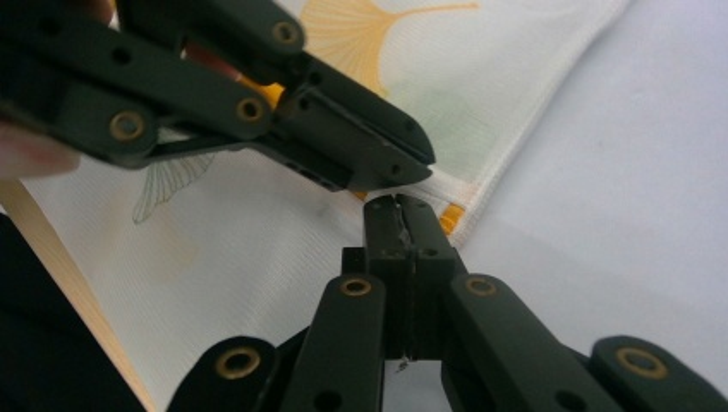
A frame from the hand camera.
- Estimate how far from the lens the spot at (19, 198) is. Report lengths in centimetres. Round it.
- 16 centimetres
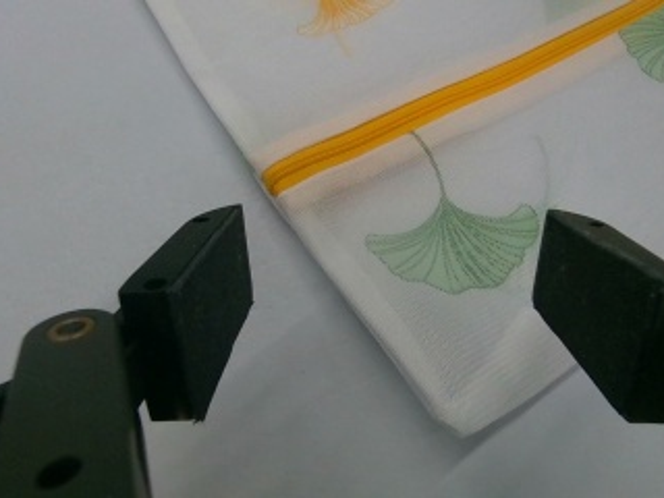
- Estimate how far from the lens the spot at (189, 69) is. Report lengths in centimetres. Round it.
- 19 centimetres
